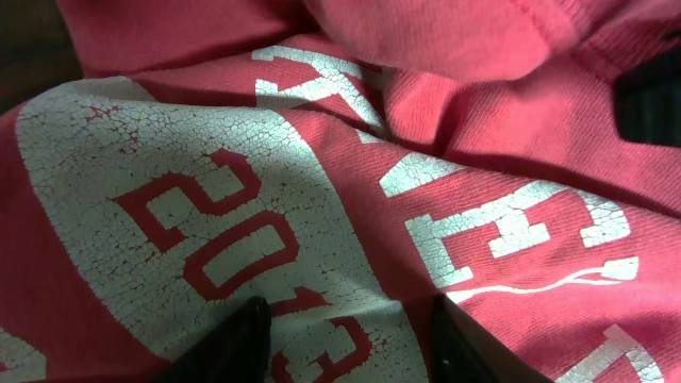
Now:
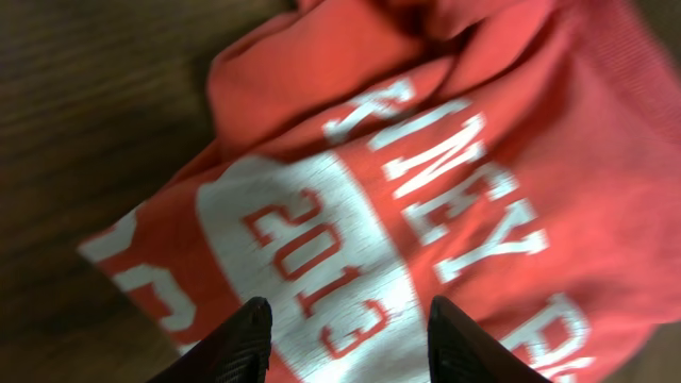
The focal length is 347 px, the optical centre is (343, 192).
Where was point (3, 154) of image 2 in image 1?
out of view
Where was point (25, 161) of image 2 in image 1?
out of view
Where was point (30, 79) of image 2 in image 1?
out of view
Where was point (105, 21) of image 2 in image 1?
out of view
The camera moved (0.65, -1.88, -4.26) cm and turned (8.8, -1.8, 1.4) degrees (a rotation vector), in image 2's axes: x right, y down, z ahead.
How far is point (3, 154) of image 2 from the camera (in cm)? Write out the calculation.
Match in image 1: out of view, so can't triangulate
Depth ~ 13.7 cm
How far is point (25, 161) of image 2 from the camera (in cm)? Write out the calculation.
Match in image 1: out of view, so can't triangulate
Depth ~ 13.8 cm
